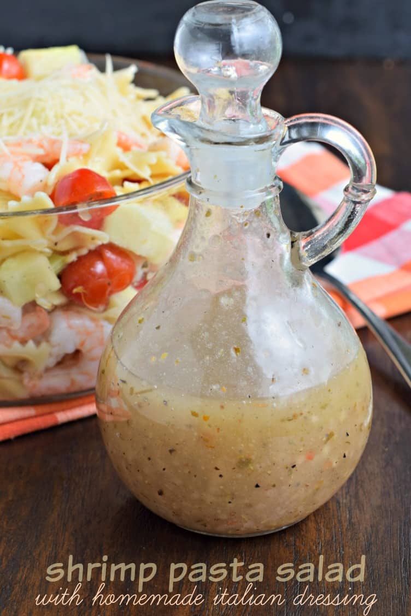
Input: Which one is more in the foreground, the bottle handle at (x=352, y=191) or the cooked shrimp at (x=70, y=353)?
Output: the bottle handle
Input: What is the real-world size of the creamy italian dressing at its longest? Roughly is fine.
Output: approximately 8 centimeters
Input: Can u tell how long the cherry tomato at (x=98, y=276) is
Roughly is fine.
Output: approximately 3 centimeters
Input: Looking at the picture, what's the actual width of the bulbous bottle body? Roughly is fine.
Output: approximately 8 centimeters
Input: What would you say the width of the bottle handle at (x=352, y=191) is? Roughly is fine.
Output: approximately 3 centimeters
